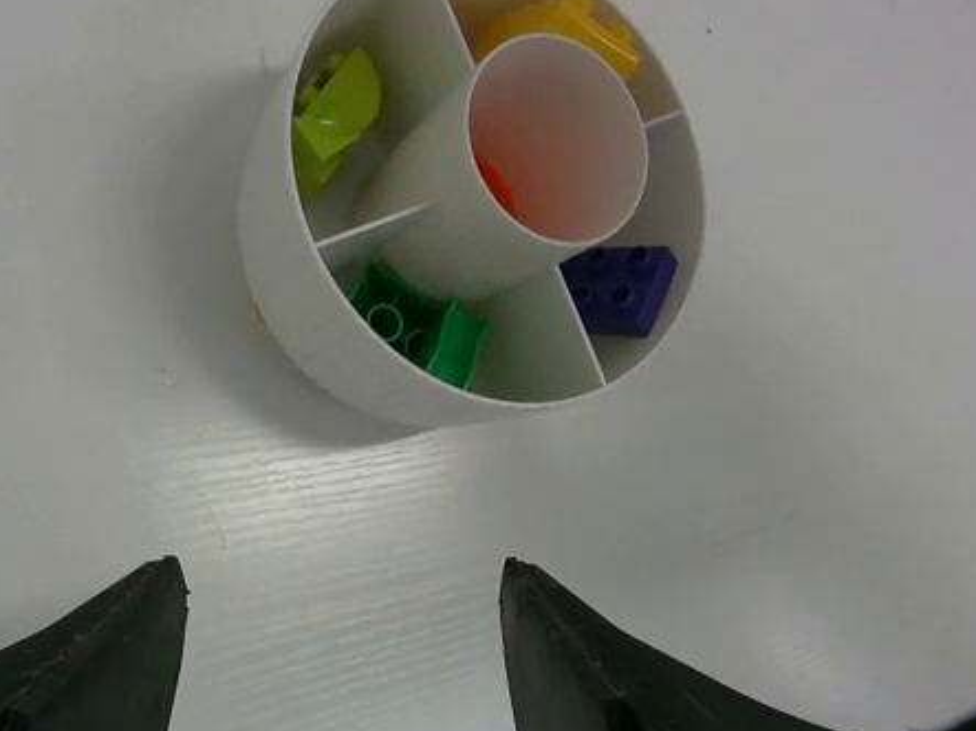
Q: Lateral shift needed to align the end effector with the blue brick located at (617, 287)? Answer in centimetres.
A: For the blue brick located at (617, 287): 9.0 centimetres to the right.
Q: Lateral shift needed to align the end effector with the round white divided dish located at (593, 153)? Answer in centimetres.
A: For the round white divided dish located at (593, 153): 7.7 centimetres to the right.
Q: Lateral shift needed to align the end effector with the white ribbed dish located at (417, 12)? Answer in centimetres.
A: For the white ribbed dish located at (417, 12): 2.1 centimetres to the right.
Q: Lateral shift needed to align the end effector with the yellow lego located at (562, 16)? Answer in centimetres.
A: For the yellow lego located at (562, 16): 6.3 centimetres to the right.
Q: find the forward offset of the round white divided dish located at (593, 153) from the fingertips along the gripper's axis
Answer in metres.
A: About 0.173 metres along the axis.
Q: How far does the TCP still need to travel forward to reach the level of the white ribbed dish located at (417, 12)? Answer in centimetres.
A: Estimated 20.7 centimetres.
